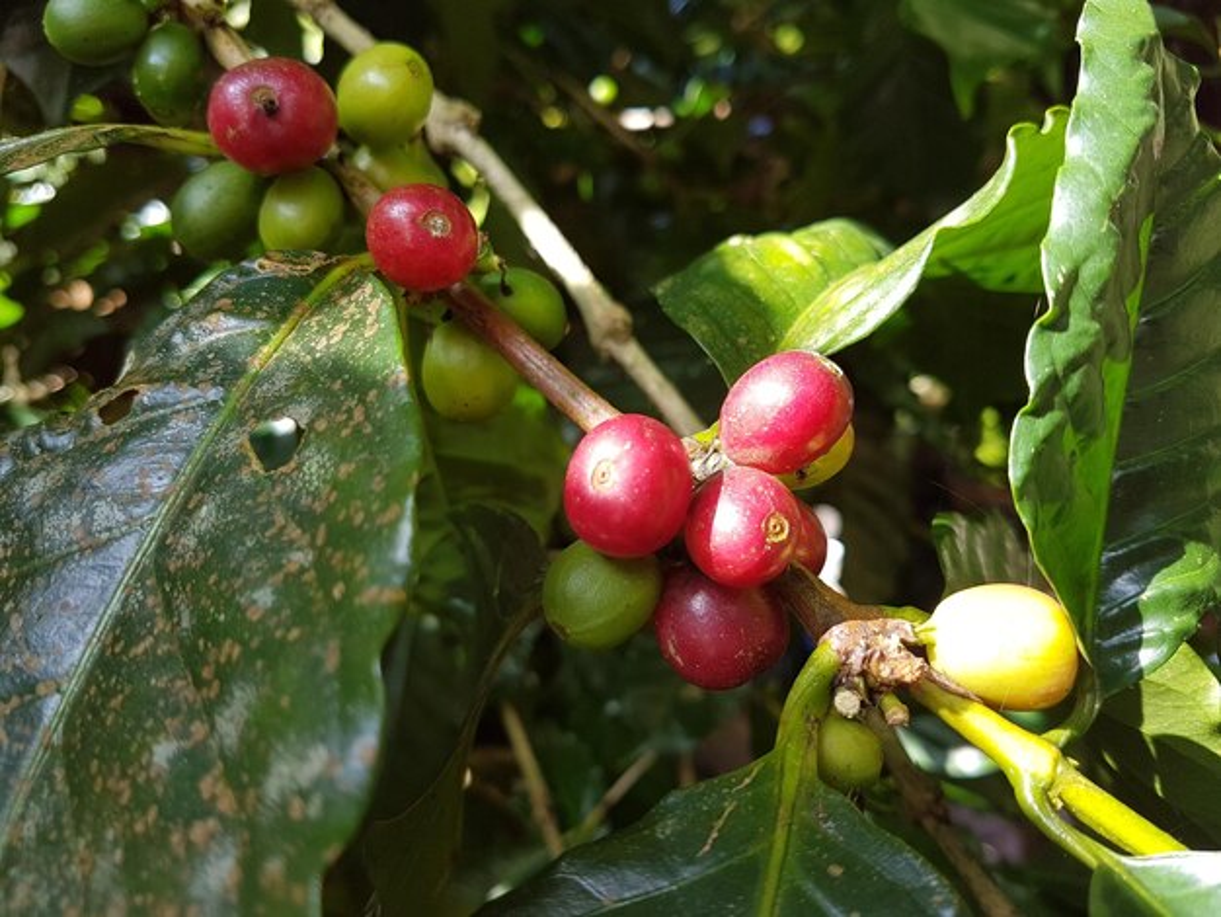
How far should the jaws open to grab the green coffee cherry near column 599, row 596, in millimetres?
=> 13 mm
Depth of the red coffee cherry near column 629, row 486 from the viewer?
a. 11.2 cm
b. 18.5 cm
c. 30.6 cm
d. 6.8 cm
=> b. 18.5 cm
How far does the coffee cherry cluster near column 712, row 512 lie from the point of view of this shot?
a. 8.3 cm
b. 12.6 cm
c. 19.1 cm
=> c. 19.1 cm
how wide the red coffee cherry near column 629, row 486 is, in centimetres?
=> 1.3 cm
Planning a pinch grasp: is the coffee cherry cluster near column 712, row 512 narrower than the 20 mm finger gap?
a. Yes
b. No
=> b. No
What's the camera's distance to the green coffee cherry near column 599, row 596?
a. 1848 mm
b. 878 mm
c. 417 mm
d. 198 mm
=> d. 198 mm
